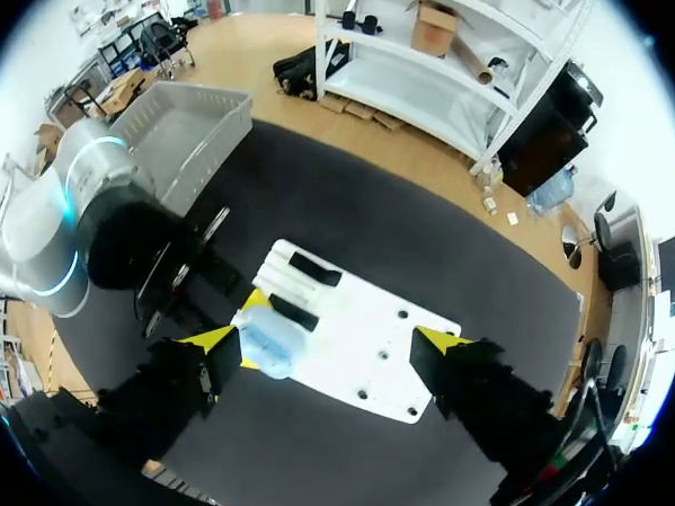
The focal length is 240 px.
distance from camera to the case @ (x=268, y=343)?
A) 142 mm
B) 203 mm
A) 142 mm
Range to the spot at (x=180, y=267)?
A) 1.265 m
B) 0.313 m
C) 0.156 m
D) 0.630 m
C) 0.156 m
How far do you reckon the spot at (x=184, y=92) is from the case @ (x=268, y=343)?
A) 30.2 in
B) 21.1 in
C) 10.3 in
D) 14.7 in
B) 21.1 in
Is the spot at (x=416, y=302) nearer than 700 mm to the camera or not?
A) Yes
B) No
A) Yes
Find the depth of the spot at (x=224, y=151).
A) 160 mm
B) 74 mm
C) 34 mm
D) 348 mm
D) 348 mm
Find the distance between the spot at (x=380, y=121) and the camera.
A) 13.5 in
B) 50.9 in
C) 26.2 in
B) 50.9 in
